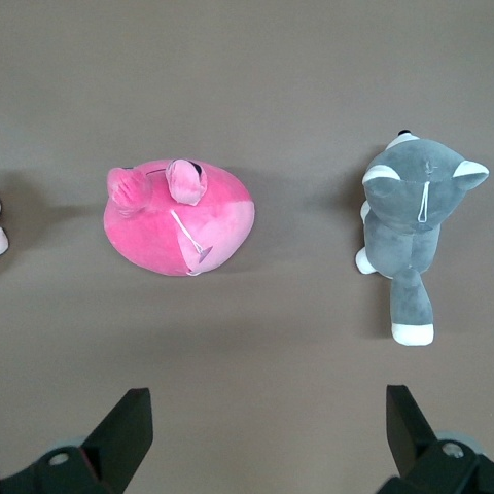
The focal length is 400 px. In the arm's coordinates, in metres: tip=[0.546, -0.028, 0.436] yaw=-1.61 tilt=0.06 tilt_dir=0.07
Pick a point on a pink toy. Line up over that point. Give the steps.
Pink toy: pixel (180, 215)
Where the gripper would land: (288, 270)
Offset right in the image ≈ -0.118 m
Offset up in the image ≈ 0.082 m
Image right, in the arm's axes = (cos(yaw), sin(yaw)) = (cos(-1.61), sin(-1.61)) = (-0.039, -0.999)
Image up, in the arm's axes = (-sin(yaw), cos(yaw)) = (0.999, -0.039)
Move = offset right × image right + offset up × image up = -0.118 × (-0.039, -0.999) + 0.082 × (0.999, -0.039) = (0.087, 0.115) m
New position = tip + move = (0.546, -0.028) + (0.087, 0.115) = (0.633, 0.087) m
Length of the move = √(0.087² + 0.115²) = 0.144 m
Lined up before moving (within 0.02 m)? 0.144 ≥ 0.02, so no
